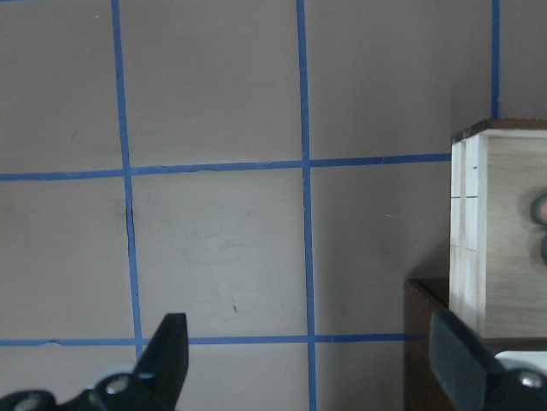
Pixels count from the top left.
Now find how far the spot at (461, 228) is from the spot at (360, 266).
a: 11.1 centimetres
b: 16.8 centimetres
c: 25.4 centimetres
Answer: b
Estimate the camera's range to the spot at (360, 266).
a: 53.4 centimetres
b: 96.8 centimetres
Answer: a
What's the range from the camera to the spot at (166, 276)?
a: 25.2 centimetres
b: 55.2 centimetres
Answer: b
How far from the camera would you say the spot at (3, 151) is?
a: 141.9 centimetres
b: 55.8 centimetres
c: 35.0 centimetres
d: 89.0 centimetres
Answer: b
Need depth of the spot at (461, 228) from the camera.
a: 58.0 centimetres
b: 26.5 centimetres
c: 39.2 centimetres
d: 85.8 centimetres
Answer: c
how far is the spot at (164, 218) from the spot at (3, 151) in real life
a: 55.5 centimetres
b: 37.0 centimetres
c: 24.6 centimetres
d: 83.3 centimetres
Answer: c
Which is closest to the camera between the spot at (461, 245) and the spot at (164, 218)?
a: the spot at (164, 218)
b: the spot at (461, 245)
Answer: b
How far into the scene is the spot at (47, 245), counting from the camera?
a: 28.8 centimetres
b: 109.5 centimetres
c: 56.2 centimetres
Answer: c
